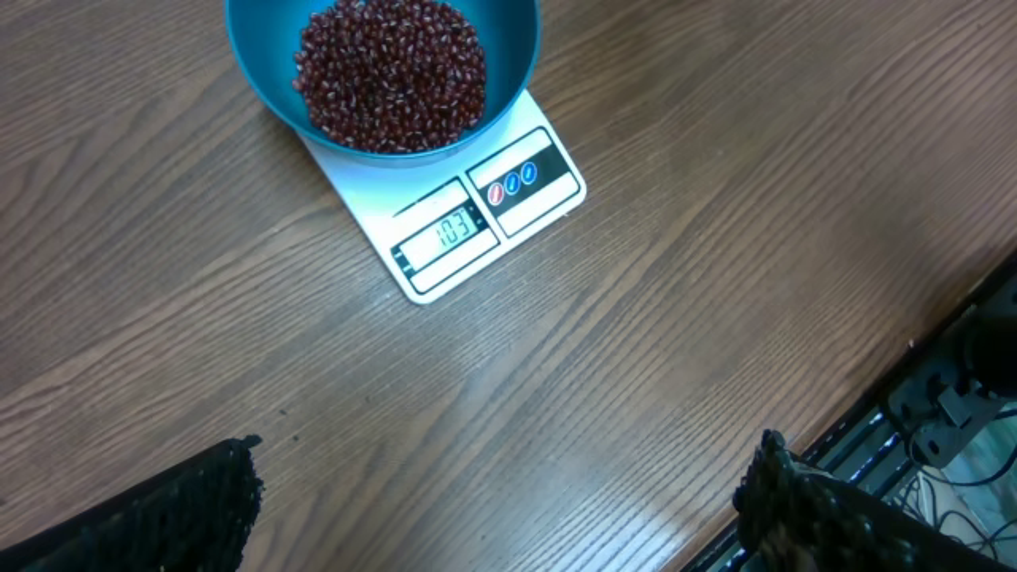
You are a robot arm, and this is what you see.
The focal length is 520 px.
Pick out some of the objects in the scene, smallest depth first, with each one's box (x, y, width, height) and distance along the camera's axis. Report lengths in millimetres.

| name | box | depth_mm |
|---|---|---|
| blue bowl | [226, 0, 314, 162] | 296 |
| white digital kitchen scale | [305, 91, 281, 212] | 355 |

